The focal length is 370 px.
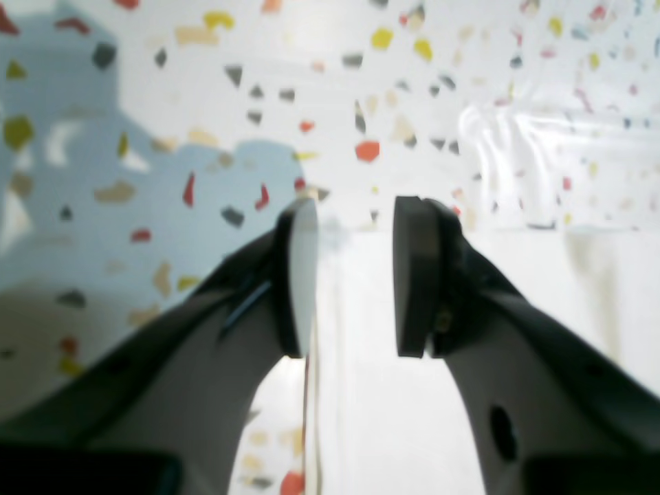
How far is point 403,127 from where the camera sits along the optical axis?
19.6cm

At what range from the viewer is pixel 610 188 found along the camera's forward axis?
0.765 feet

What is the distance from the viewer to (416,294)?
0.085 meters

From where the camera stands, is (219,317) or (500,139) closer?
(219,317)

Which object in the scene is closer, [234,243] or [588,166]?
[234,243]

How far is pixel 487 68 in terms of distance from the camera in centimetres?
20.9

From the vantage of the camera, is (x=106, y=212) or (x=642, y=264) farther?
(x=642, y=264)

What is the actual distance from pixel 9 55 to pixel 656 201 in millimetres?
368

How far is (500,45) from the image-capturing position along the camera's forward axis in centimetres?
21.1

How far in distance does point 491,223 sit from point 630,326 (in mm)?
135

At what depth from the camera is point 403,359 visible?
7.72 inches

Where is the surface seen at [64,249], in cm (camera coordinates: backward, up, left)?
(-15.7, -0.1, 10.4)

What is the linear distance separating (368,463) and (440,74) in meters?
0.211

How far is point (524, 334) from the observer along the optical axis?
0.065 metres

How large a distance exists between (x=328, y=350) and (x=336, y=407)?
2.9 centimetres

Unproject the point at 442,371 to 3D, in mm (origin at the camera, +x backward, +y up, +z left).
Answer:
(-201, -69, -63)

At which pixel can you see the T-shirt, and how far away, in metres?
(533,266), 0.217 metres

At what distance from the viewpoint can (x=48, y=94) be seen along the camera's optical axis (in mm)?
156
